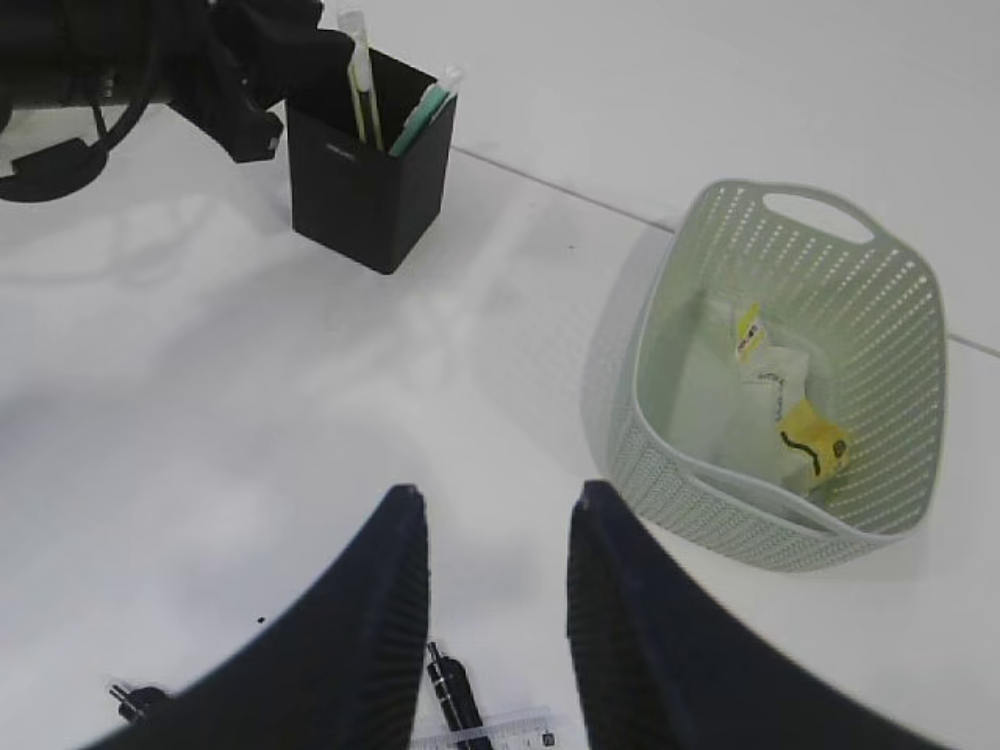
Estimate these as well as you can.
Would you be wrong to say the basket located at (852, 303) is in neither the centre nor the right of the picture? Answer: yes
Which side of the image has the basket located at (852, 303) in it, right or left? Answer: right
